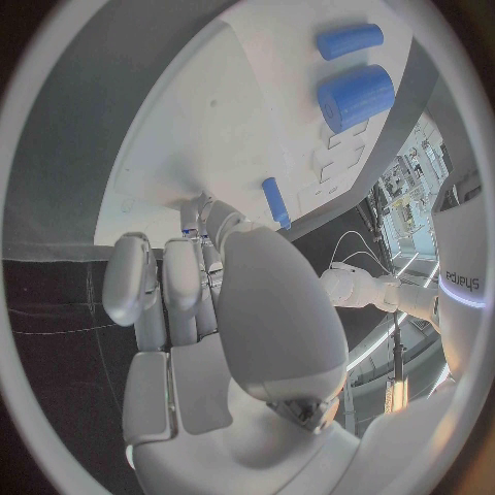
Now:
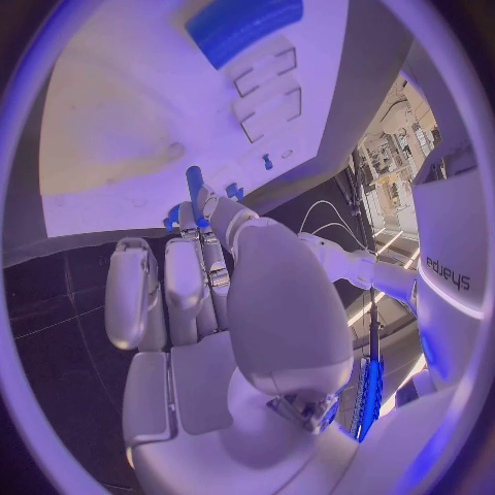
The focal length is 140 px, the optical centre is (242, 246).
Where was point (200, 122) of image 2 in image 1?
[290, 160]
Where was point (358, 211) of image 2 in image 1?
[379, 238]
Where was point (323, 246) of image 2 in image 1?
[354, 274]
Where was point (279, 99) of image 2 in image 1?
[349, 152]
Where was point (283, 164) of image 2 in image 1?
[326, 198]
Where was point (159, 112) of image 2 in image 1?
[267, 145]
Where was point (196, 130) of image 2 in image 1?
[284, 167]
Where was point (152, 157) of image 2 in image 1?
[240, 182]
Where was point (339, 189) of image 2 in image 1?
[361, 217]
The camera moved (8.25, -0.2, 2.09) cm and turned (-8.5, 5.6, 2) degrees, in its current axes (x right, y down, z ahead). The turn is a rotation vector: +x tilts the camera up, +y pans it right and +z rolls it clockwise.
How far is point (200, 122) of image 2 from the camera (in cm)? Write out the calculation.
Match in image 1: (290, 160)
Lens distortion: too large to triangulate
Depth by eye ≈ 11.9 cm
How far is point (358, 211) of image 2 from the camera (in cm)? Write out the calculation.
Match in image 1: (379, 238)
Lens distortion: too large to triangulate
Depth by eye ≈ 57.9 cm
